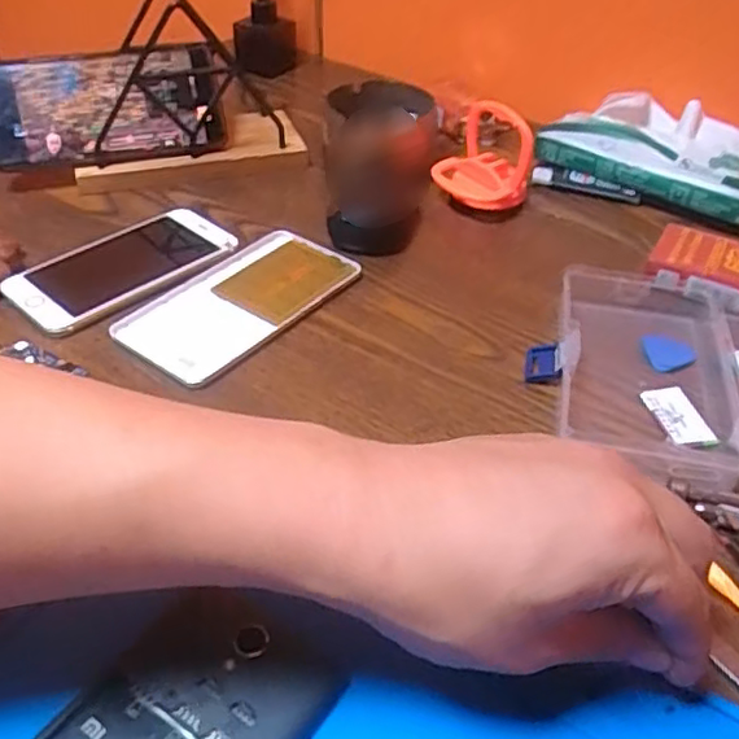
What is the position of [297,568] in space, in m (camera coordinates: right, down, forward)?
(-0.021, 0.058, 0.225)

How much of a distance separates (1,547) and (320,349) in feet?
0.790

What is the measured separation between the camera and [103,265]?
1.709 ft

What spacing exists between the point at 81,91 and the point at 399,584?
47.4 centimetres

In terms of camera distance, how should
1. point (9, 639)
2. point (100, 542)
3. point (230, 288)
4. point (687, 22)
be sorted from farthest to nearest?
point (687, 22) > point (230, 288) > point (9, 639) > point (100, 542)

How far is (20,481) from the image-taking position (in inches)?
8.31

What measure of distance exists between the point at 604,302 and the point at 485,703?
0.876 feet

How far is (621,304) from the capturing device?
18.64 inches

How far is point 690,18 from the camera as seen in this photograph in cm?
71.0

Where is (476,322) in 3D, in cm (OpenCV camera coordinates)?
(6.4, -2.8, 46.0)

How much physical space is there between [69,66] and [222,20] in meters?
0.480

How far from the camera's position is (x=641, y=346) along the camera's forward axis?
0.438 metres

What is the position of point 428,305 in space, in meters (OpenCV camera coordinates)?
(0.036, -0.039, 0.468)

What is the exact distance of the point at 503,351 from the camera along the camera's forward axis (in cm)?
43.9

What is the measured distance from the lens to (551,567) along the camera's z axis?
223 mm

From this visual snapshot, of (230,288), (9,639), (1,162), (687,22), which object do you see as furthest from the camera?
(687,22)

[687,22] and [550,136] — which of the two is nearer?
[550,136]

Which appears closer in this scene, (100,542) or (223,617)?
(100,542)

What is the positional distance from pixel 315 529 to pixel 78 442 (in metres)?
0.071

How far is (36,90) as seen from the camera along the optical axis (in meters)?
0.549

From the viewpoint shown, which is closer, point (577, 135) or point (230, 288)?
point (230, 288)

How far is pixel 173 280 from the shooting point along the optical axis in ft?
1.533

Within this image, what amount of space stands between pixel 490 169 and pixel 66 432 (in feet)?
1.306
